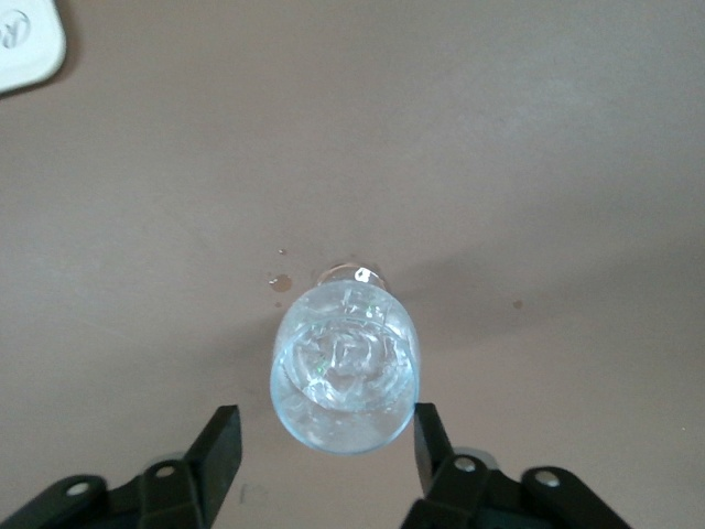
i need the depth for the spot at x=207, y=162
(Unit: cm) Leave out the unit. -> 36.6
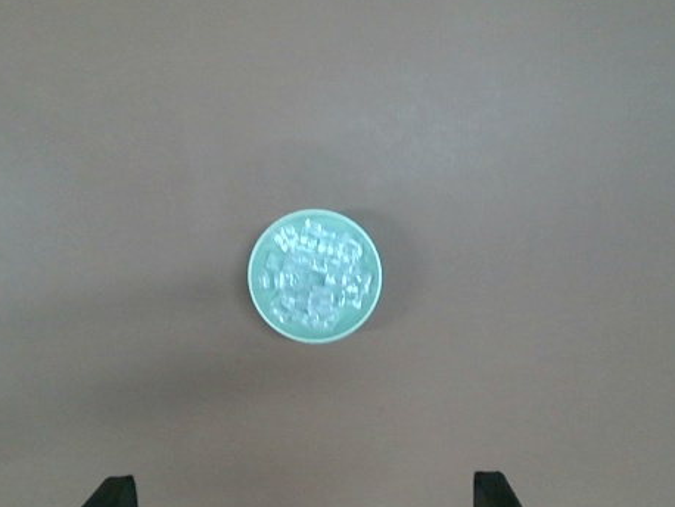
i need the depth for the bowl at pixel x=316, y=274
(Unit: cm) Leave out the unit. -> 59.3
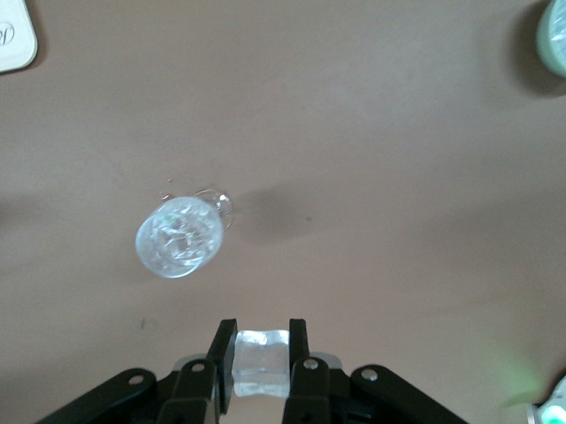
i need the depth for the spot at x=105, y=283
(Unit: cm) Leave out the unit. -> 52.2
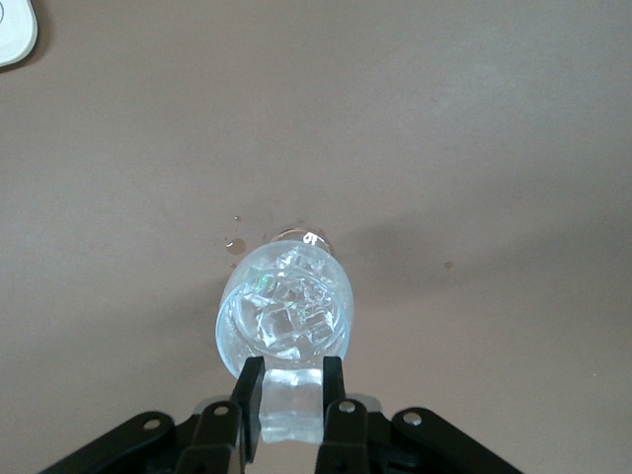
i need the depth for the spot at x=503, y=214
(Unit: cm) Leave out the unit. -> 37.0
